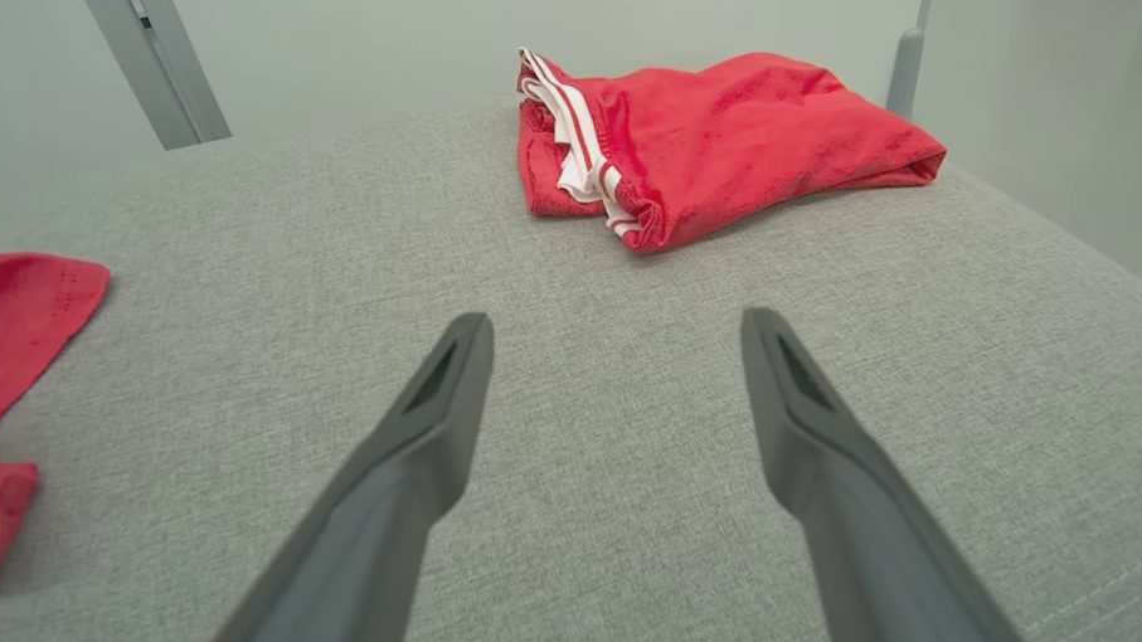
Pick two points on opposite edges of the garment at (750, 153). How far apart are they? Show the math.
Physical span ≈ 23.4 cm
Edge pixels: (518, 150), (943, 156)
Span in the image = √((943 − 518)² + (156 − 150)²) = 425 px
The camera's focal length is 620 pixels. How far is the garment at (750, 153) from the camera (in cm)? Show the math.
Depth = focal length × physical span / span in the image = 620 × 23.4 / 425 = 34.1 cm
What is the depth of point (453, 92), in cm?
77.8
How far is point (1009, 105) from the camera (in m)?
1.835
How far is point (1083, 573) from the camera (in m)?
0.187
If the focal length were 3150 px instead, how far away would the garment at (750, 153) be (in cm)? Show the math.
Depth = focal length × physical span / span in the image = 3150 × 23.4 / 425 = 173.4 cm
